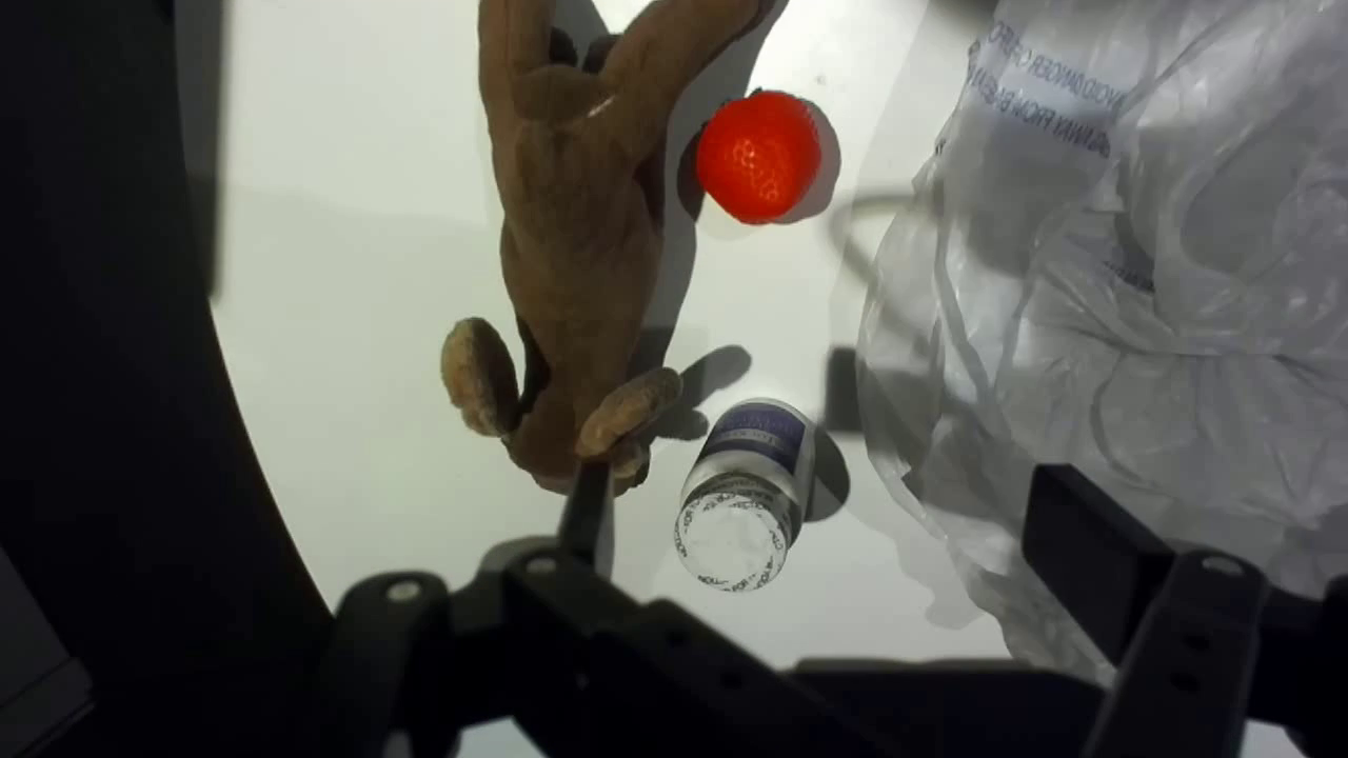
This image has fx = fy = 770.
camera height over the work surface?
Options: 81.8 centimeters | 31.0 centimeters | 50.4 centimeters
31.0 centimeters

